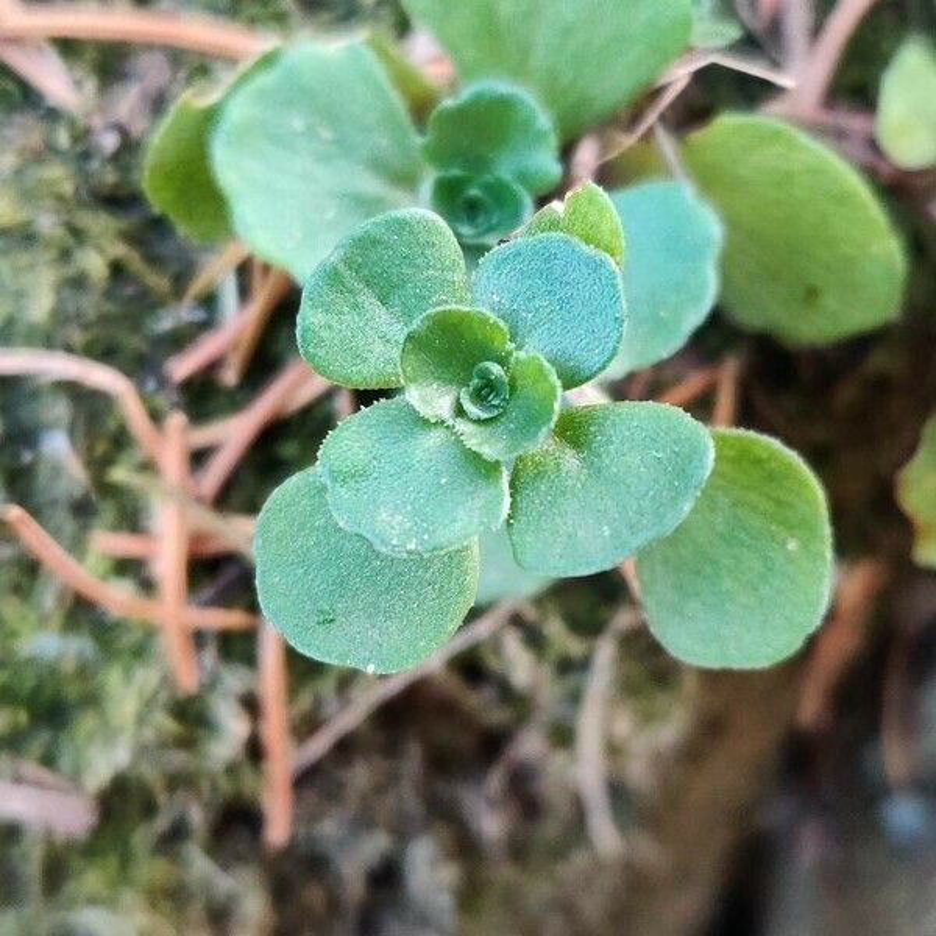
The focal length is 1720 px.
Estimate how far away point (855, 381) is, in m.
0.145
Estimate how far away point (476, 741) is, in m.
0.149
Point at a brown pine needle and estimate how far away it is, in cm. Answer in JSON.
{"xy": [175, 559], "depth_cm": 12.7}
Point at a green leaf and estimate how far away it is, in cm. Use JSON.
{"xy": [743, 560], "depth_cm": 10.7}
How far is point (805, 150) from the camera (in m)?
0.120
